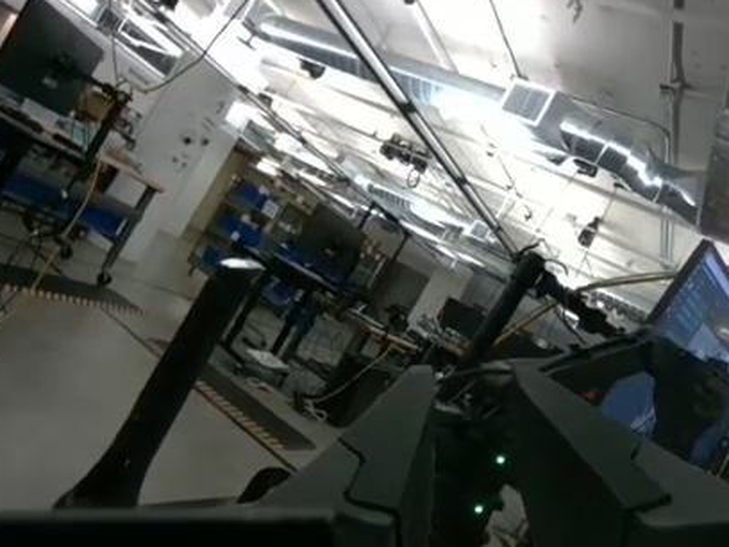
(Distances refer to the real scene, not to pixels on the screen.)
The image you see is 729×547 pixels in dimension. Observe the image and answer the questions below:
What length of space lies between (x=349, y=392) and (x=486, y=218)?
6.672ft

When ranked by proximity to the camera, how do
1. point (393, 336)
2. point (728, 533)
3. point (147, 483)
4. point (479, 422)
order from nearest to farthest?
point (728, 533) < point (479, 422) < point (147, 483) < point (393, 336)

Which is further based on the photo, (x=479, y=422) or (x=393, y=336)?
(x=393, y=336)

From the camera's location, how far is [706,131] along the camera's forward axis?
10.629 feet

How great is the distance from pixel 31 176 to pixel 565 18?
10.147 ft

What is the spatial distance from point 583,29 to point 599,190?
5.689ft

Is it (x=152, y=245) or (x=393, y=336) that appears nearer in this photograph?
(x=393, y=336)

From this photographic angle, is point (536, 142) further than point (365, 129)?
No

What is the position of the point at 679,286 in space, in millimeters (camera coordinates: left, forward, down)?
(-515, 898, 21)

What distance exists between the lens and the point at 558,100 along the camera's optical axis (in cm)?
354.0

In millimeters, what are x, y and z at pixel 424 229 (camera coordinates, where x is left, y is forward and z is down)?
(-587, 5571, -419)

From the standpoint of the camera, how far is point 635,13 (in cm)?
279.1

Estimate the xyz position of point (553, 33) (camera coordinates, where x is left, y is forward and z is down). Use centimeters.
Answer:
(-111.0, 333.5, -141.2)

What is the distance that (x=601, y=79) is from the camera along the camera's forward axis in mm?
3436

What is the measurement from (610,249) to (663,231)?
0.640 meters

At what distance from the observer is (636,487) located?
59 mm

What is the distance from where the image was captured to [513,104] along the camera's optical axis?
11.932 feet

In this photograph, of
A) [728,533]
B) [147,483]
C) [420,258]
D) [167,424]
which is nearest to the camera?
[728,533]

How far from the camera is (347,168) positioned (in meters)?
5.679

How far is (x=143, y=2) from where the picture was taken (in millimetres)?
5280

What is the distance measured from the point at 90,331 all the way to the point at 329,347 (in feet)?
6.611

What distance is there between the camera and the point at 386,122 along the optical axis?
18.308 feet

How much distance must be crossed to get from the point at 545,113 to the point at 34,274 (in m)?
3.526
